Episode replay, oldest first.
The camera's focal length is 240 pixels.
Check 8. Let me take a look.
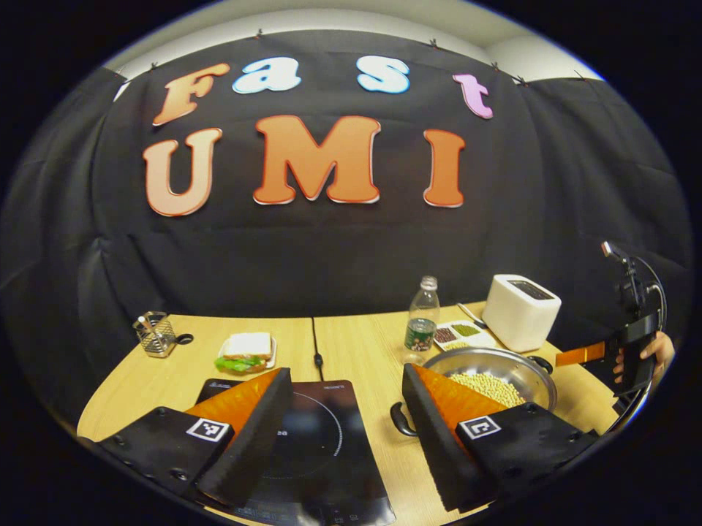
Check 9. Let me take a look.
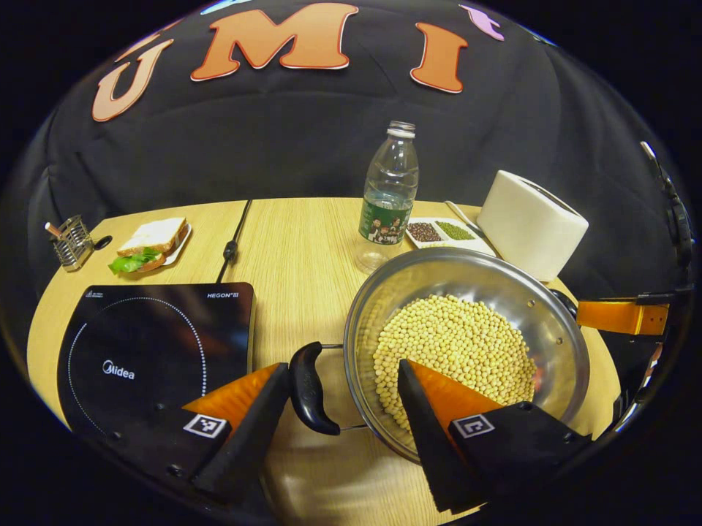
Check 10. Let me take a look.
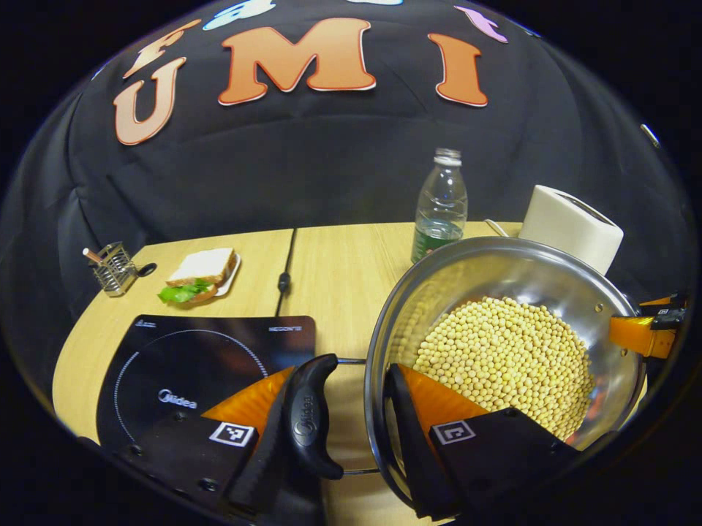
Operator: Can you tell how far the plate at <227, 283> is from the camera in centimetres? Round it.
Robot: 36
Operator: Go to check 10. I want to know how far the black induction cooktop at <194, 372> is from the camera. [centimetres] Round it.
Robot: 17
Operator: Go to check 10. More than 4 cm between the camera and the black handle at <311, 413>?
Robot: Yes.
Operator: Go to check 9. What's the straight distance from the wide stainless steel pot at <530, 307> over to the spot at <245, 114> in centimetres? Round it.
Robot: 67
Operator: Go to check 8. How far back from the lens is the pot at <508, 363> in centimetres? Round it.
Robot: 36
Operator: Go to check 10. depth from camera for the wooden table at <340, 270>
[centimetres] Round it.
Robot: 41
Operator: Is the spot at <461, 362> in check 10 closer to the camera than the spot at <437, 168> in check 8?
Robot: Yes.
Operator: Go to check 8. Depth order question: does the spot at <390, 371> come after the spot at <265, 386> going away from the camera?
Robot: Yes.
